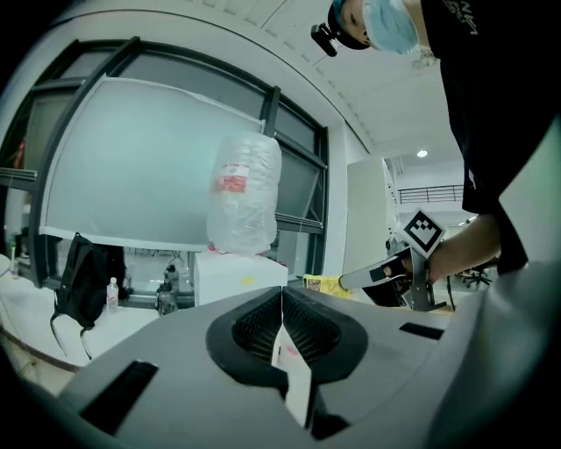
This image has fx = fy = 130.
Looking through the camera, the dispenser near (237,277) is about 37.8cm away.
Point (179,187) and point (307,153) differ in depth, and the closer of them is point (179,187).
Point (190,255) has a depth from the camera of 94.6cm.
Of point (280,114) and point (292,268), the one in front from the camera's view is point (280,114).
